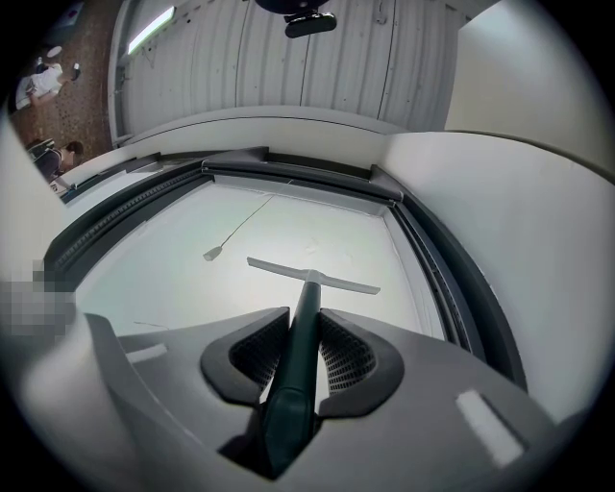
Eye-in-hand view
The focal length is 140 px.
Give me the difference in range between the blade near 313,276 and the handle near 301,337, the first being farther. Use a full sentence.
The camera's distance to the blade near 313,276 is greater than its distance to the handle near 301,337 by 8.0 centimeters.
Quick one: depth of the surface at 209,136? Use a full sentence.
The camera is separated from the surface at 209,136 by 106.0 centimeters.
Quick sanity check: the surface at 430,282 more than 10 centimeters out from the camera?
Yes.
